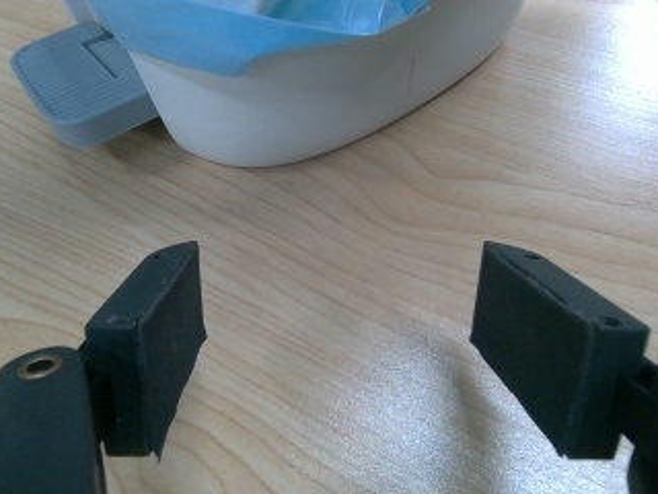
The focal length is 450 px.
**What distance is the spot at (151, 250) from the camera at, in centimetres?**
~14.5cm

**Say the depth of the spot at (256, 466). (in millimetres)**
~106mm

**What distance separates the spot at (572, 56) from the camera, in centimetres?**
~19.2cm

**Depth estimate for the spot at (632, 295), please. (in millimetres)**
~129mm

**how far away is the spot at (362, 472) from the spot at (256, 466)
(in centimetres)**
~2.6cm

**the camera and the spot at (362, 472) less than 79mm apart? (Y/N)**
N

